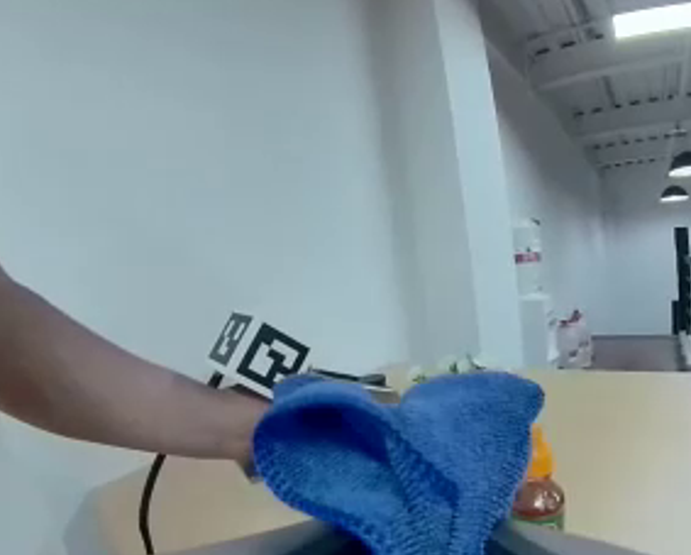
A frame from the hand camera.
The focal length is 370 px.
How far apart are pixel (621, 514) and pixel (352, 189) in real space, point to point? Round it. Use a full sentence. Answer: The distance from pixel (621, 514) to pixel (352, 189) is 122 cm.
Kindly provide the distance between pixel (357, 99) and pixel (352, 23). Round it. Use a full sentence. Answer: A straight line from pixel (357, 99) to pixel (352, 23) would be 36 cm long.
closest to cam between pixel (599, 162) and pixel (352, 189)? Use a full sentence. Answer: Depth-wise, of pixel (599, 162) and pixel (352, 189), the nearer is pixel (352, 189).
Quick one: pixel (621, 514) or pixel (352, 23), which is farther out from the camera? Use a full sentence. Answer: Checking pixel (352, 23) against pixel (621, 514), the farther from the camera turns out to be pixel (352, 23).
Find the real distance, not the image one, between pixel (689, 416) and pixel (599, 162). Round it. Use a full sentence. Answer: Measured point to point, pixel (689, 416) and pixel (599, 162) are 585 cm apart.
